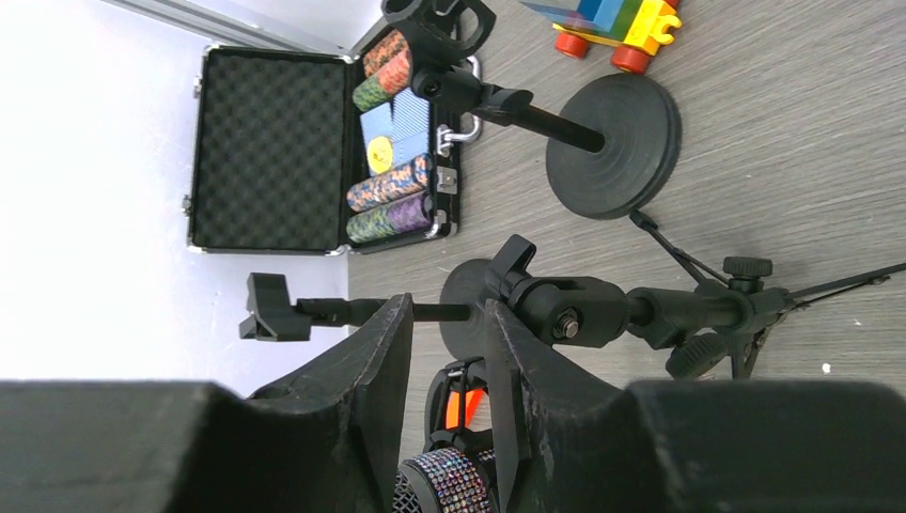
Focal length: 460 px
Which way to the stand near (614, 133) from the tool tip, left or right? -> For the stand near (614, 133), it's right.
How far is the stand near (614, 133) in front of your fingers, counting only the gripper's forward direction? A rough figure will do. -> About 21 cm along the axis.
